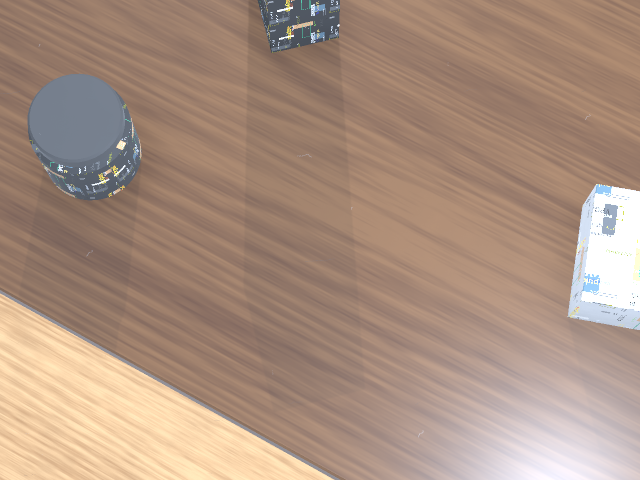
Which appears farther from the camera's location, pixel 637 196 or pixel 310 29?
pixel 310 29

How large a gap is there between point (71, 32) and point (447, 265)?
0.410 m

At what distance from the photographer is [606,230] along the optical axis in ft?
3.445

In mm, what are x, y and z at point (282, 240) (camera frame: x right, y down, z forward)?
(-33, 0, 1111)

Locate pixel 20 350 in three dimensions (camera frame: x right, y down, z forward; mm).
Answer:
(-472, 174, 1980)

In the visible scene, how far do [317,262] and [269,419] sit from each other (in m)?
0.144

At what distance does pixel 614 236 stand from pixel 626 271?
1.23 inches

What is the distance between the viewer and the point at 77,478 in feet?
6.309

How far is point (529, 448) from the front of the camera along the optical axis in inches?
41.67

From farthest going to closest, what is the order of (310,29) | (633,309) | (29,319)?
(29,319), (310,29), (633,309)

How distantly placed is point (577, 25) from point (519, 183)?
0.549ft

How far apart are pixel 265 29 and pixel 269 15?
0.076m

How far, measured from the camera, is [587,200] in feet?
3.597

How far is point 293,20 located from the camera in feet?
3.642

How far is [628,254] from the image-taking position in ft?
3.425

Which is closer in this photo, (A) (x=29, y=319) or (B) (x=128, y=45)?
(B) (x=128, y=45)

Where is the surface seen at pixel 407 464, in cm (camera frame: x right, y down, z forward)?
(7.3, 18.8, 105.4)

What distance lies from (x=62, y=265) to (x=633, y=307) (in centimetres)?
49.0

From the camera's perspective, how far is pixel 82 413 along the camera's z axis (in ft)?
6.403

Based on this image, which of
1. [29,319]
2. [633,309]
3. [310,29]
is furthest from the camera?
[29,319]

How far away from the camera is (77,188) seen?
108.6 centimetres

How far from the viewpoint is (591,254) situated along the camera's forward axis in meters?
1.044

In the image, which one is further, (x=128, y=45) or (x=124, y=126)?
(x=128, y=45)
